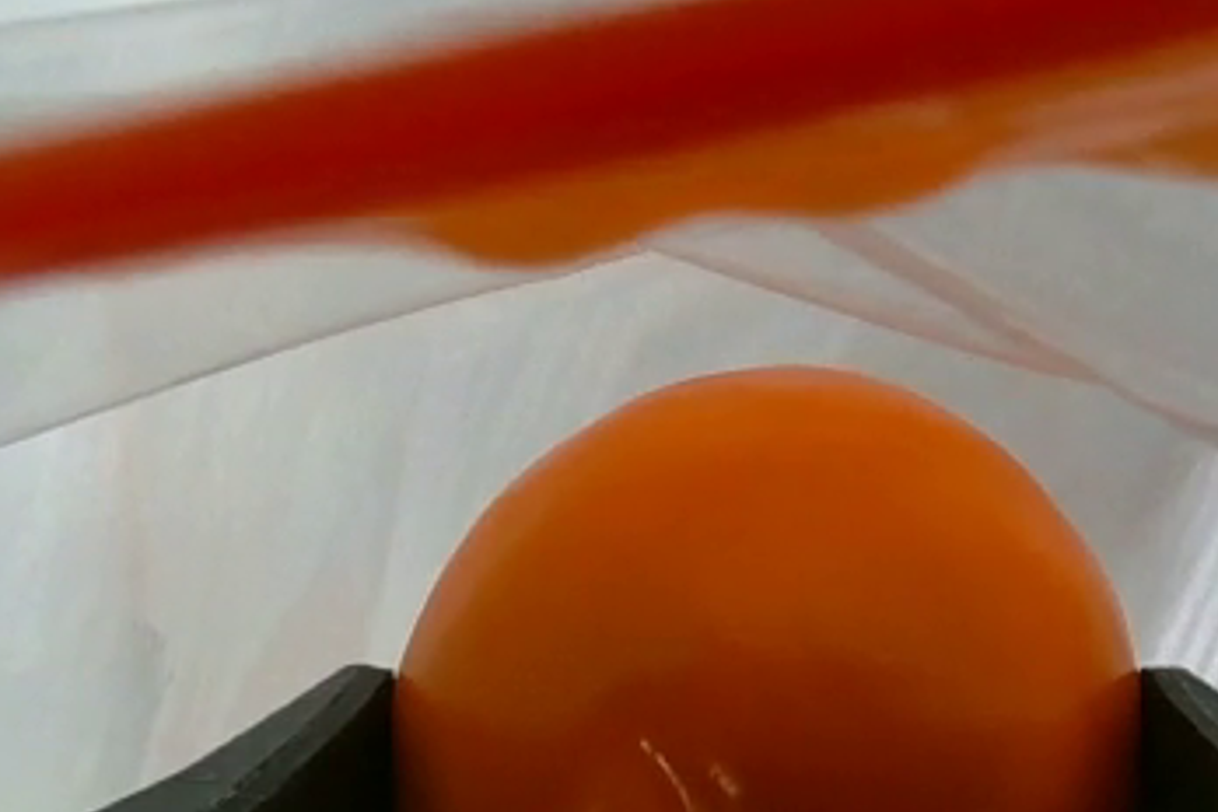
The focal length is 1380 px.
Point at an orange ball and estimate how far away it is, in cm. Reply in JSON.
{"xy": [771, 715], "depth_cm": 11.1}
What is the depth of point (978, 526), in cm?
12.4
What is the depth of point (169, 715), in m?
0.281
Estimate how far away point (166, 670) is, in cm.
28.0
